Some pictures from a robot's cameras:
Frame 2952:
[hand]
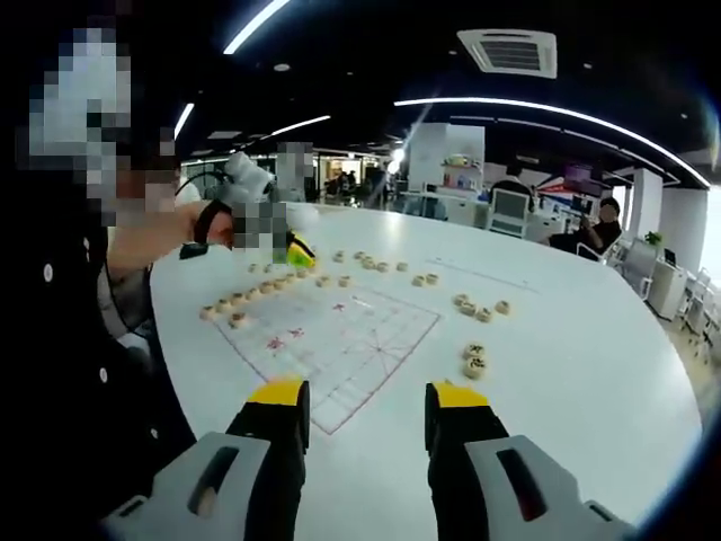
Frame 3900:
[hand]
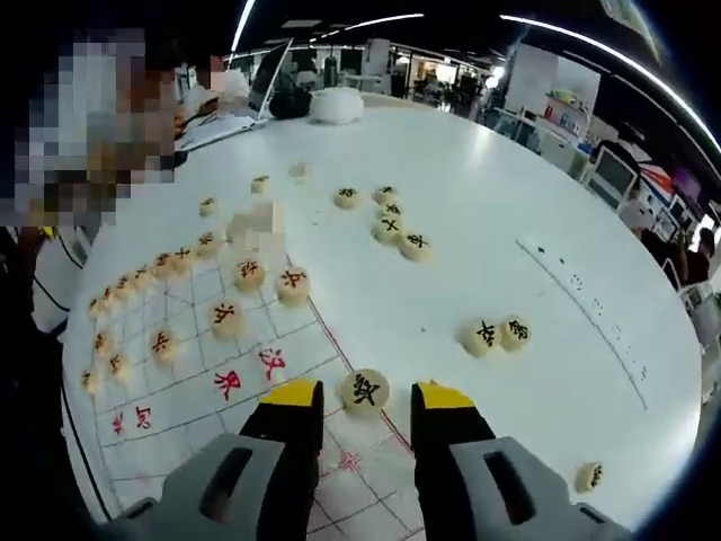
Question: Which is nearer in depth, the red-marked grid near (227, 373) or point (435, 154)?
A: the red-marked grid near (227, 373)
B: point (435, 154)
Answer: A: the red-marked grid near (227, 373)

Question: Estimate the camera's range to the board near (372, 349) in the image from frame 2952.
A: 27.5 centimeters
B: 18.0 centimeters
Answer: A: 27.5 centimeters

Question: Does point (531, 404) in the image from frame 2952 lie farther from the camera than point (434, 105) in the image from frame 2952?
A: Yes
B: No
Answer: B: No

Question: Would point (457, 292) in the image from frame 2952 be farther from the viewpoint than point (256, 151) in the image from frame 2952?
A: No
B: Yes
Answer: A: No

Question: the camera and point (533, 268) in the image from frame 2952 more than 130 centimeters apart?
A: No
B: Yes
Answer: A: No

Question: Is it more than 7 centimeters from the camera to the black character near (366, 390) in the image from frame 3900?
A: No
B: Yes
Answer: B: Yes

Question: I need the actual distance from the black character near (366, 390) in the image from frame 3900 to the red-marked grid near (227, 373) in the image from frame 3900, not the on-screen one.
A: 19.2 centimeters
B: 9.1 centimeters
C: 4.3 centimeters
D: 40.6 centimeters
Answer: B: 9.1 centimeters

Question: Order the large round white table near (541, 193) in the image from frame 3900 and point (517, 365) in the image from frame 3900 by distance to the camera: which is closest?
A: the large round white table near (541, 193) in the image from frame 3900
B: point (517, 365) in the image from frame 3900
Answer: B: point (517, 365) in the image from frame 3900

